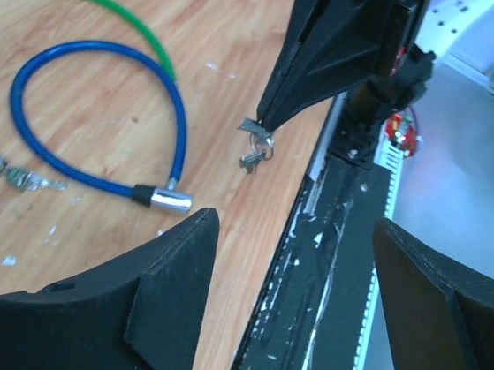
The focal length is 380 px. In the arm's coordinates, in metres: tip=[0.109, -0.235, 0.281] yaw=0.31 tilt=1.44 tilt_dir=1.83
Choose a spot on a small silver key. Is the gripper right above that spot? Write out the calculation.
Small silver key: pixel (22, 178)
Going straight down, the gripper lands at: (197, 328)
Error right in the image: about -0.188 m
Error up in the image: about 0.118 m
Image right, in the arm's axes = (cos(yaw), sin(yaw)) = (cos(0.31), sin(0.31)) = (0.952, 0.305)
Image up, in the arm's axes = (-sin(yaw), cos(yaw)) = (-0.305, 0.952)
Move = error right * image right + error up * image up = -0.188 * (0.952, 0.305) + 0.118 * (-0.305, 0.952) = (-0.215, 0.055) m
Target = tip + move = (0.109, -0.235) + (-0.215, 0.055) = (-0.106, -0.180) m
Distance to move = sqrt((-0.215)^2 + 0.055^2) = 0.222 m
Lined up (within 0.02 m)? 0.222 >= 0.02, so no
